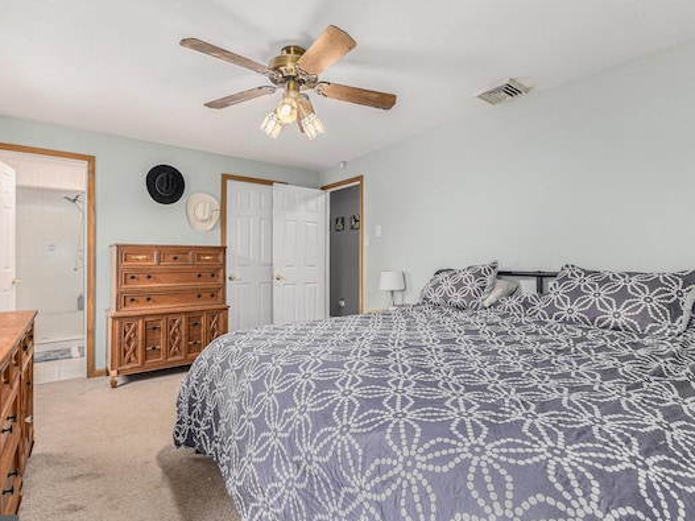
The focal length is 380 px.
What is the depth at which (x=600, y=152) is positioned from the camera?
255 centimetres

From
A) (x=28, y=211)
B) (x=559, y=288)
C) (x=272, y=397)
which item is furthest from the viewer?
(x=28, y=211)

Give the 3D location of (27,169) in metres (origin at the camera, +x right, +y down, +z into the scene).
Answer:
(-4.25, -1.21, 5.09)

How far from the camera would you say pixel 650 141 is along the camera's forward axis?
233 cm

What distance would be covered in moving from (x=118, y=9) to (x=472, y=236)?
2866 millimetres

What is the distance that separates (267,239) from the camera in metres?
4.84

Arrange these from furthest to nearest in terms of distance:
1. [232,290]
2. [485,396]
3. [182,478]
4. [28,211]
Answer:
[28,211] > [232,290] > [182,478] > [485,396]

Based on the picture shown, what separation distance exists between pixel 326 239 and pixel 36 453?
145 inches

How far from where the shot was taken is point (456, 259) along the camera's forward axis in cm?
346

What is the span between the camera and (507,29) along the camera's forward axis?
6.86 feet

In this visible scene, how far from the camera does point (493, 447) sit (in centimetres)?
87

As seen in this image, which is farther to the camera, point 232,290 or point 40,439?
point 232,290

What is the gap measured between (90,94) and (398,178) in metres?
2.78

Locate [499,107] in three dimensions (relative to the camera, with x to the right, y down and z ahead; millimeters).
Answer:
(1245, -1256, 3131)

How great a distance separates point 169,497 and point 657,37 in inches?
140

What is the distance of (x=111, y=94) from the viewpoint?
114 inches

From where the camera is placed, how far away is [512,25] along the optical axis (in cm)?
206

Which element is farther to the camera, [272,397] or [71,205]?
[71,205]

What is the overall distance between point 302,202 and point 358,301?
154cm

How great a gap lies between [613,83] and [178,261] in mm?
3842

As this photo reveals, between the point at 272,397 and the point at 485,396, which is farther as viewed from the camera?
the point at 272,397

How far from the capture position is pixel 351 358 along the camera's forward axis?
155cm

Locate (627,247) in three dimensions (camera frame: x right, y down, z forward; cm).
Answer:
(178, -8, 242)
